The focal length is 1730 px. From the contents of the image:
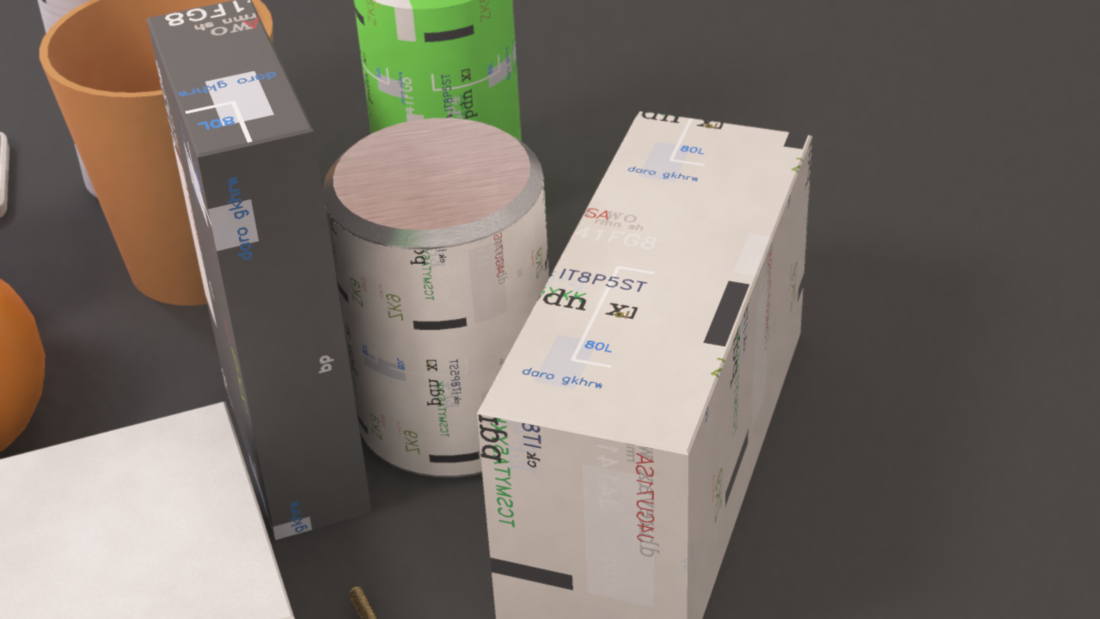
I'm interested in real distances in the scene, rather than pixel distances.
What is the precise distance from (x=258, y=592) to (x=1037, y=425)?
0.951ft

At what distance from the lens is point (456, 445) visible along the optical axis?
60.6cm

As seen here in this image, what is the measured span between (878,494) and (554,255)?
18.4cm

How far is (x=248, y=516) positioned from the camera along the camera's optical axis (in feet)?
1.781

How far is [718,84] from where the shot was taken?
2.692 feet

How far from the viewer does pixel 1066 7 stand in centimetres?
86.3

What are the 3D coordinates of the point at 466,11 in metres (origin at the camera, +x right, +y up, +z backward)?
(-0.032, 0.114, -0.665)

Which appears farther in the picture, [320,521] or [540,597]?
[320,521]

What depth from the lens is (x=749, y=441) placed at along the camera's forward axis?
1.958 feet

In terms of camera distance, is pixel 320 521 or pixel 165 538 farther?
pixel 320 521

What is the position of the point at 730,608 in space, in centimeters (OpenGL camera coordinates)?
(5.9, -9.8, -56.7)

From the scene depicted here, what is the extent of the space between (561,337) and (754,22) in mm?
377

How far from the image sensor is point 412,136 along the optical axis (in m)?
0.595

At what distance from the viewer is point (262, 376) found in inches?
21.86

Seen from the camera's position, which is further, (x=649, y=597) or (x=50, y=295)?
(x=50, y=295)

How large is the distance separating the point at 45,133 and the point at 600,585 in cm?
40.9

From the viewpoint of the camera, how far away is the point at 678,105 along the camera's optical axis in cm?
80.8

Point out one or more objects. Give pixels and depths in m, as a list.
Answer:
- box (264, 260): 0.529 m
